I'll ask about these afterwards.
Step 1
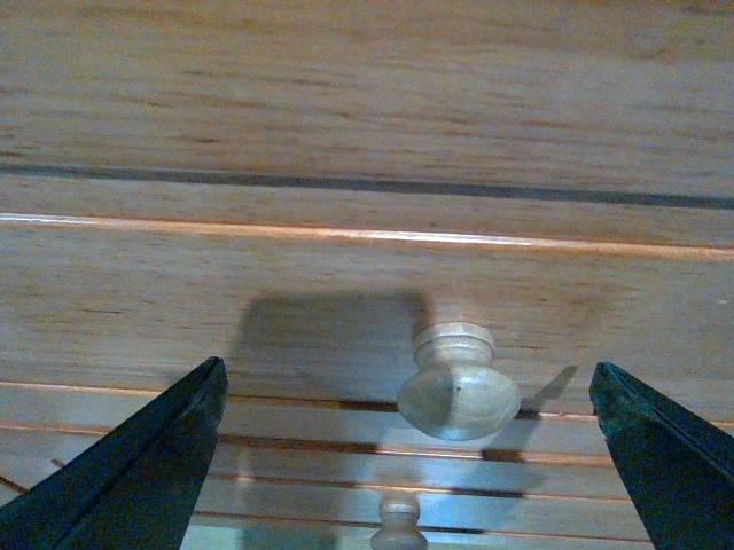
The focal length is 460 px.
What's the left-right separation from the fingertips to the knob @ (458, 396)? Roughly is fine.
Right: 9 millimeters.

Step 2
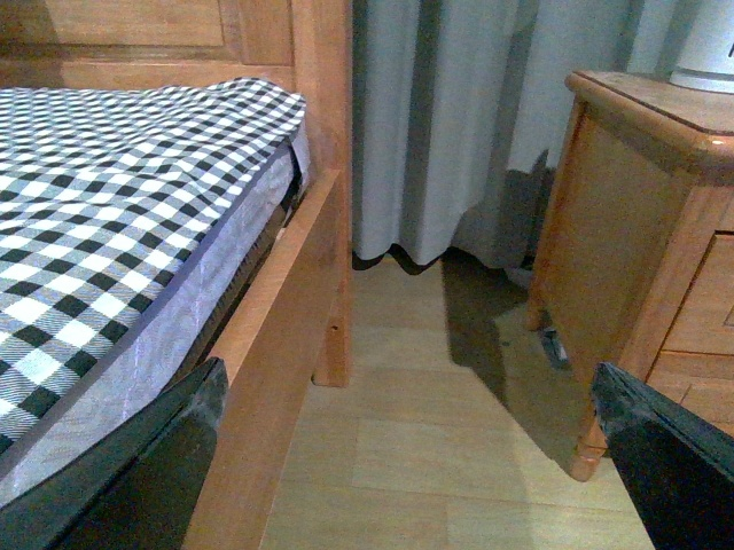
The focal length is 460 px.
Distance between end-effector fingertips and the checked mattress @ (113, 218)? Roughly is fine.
213 millimeters.

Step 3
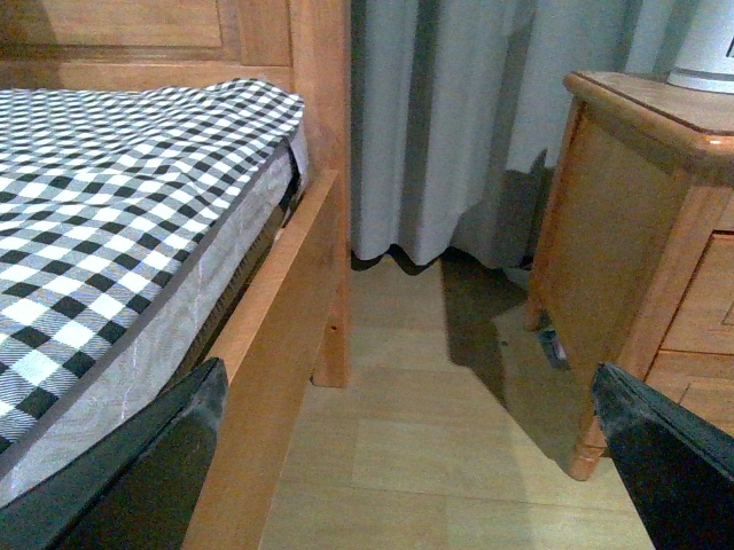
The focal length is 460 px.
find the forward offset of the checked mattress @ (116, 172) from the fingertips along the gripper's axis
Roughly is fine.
216 millimeters.

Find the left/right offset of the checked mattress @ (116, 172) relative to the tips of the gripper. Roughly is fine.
Left: 172 millimeters.

